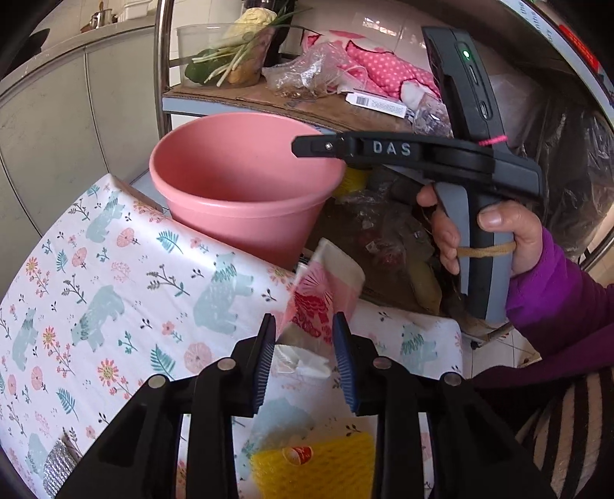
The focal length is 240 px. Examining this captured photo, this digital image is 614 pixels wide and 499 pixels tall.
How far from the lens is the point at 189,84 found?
1.148 feet

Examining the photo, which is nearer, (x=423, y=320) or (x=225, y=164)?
(x=423, y=320)

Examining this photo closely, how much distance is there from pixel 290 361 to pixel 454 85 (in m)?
0.193

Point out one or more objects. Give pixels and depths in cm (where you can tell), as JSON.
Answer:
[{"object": "pink bucket", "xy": [238, 180], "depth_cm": 37.5}, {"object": "floral-cloth table", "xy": [96, 291]}, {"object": "yellow foam net", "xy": [315, 466]}, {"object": "silver scrap", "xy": [57, 472]}]

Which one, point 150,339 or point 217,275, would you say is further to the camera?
point 217,275

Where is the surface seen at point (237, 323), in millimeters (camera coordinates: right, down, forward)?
(-50, 46, 164)

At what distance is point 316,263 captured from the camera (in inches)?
6.38

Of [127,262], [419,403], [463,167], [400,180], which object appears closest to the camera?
[419,403]

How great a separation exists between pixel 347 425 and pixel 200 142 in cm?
36.3

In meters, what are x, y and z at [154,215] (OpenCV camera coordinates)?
(-0.149, -0.045, 0.196)

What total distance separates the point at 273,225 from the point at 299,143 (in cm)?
7.7

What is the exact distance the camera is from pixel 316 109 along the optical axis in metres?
0.345

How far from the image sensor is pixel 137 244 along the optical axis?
182mm

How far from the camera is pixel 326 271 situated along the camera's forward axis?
0.165 metres

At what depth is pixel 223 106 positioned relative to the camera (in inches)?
14.18

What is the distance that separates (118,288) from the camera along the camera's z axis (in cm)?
15.5

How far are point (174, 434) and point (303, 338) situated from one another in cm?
8.9

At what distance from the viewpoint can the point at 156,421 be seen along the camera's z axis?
0.047m
